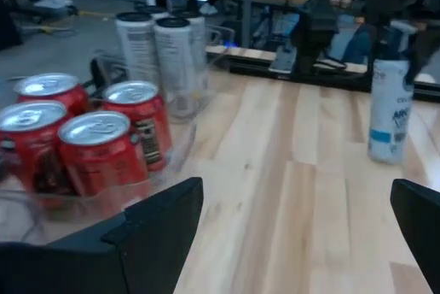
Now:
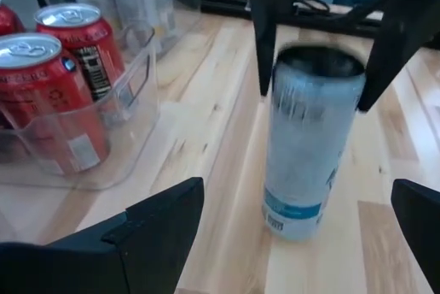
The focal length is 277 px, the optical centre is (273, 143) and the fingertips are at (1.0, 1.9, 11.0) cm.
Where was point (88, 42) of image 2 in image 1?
[146, 115]
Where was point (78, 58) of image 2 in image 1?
[136, 129]
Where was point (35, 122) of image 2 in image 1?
[103, 192]
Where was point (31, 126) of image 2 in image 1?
[99, 196]
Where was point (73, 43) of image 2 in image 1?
[134, 116]
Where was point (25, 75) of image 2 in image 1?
[99, 151]
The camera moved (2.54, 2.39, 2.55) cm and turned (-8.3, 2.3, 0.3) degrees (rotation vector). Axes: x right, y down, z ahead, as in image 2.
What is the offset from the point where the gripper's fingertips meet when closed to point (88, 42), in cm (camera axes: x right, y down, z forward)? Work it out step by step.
Same point in image 1: (146, 115)
Lens distortion: small
Without the rotation = (146, 115) rotated by (8.3, -2.3, -0.3) degrees = (128, 73)
Shift in x = 128 - 88 = 40 px
Pixels from centre = 128 - 273 = -145 px
Depth = (focal length * move right - pixels from centre * move ahead) / shift = (277 * 2.54 - (-145) * 2.55) / 40 = (703.58 - (-369.75)) / 40 = 1073.33 / 40 = 26.8 cm
Right of the camera ≈ -18.2 cm
Down from the camera ≈ -9.9 cm
Offset = (right, down, depth) - fingertips = (-18.2, -9.9, 26.8) - (1.0, 1.9, 11.0) = (-19.2, -11.8, 15.8) cm
Between the fingers? no
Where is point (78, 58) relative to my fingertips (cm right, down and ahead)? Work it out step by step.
Same point in image 1: (136, 129)
Lens distortion: small
Without the rotation = (136, 129) rotated by (8.3, -2.3, -0.3) degrees = (119, 88)
Shift in x = 119 - 78 = 41 px
Pixels from centre = 119 - 273 = -154 px
Depth = (focal length * move right - pixels from centre * move ahead) / shift = (277 * 2.54 - (-154) * 2.55) / 41 = (703.58 - (-392.7)) / 41 = 1096.28 / 41 = 26.7 cm
Right of the camera ≈ -19.1 cm
Down from the camera ≈ -8.3 cm
Offset = (right, down, depth) - fingertips = (-19.1, -8.3, 26.7) - (1.0, 1.9, 11.0) = (-20.1, -10.2, 15.7) cm
Between the fingers? no
